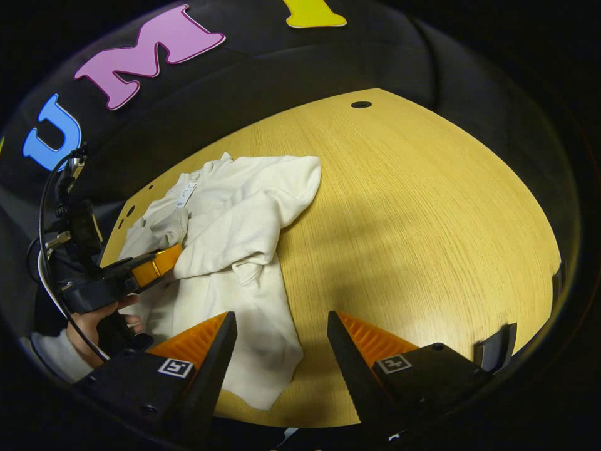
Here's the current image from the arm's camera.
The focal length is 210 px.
### What's the distance from my viewpoint to the spot at pixel <275, 153>? (in centimeters) Just the number.
40.1

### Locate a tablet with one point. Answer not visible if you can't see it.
not visible

### Locate the pale wooden table and estimate the distance from the camera (centimeters). Answer not visible if you can't see it.
<422, 207>, 22.2 cm

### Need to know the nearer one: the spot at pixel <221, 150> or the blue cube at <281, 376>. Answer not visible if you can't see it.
not visible

